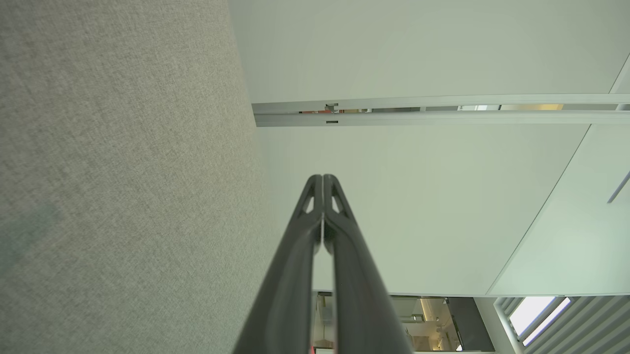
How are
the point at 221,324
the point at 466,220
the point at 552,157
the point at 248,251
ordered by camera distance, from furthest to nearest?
the point at 466,220
the point at 552,157
the point at 248,251
the point at 221,324

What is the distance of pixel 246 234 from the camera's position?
0.340 meters

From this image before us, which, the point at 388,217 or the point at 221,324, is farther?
the point at 388,217

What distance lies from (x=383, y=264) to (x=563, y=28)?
985mm

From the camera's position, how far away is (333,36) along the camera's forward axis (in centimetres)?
57.7

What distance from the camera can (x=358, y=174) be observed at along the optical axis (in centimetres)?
81.1

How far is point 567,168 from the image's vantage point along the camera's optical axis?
2.352 feet

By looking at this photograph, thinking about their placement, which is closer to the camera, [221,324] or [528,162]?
[221,324]

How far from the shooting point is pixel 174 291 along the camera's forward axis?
19.8 cm

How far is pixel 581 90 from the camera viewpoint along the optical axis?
0.609 m

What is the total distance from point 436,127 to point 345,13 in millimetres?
401

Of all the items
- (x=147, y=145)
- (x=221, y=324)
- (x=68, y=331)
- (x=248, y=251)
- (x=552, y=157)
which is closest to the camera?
(x=68, y=331)

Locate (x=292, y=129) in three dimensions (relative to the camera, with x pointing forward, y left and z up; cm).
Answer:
(73.4, 7.0, 12.0)

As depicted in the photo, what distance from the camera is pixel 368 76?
62.8 cm

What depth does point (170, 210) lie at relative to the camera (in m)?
0.196

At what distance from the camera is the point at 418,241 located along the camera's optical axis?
3.178 ft

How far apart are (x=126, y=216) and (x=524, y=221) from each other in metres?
1.142

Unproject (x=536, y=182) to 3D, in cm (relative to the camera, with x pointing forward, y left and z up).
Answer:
(75.6, -72.1, -4.5)

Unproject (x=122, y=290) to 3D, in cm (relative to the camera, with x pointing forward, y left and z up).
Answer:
(15.3, 12.9, -8.2)

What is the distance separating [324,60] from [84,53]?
548 mm

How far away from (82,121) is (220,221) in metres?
0.170

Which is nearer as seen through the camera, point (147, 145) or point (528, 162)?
point (147, 145)

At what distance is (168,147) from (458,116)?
2.378 ft
